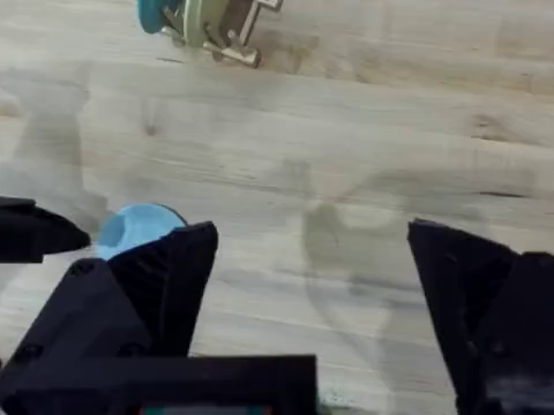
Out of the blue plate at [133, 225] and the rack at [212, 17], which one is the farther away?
I think the blue plate.

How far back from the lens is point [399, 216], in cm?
I'd estimate 46.5 centimeters.

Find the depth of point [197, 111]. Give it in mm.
I'd say 497 millimeters.

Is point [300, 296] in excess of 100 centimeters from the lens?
No.

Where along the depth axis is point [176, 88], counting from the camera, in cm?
I'd say 50.0 centimeters.

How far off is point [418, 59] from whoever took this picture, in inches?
That's 18.0 inches.

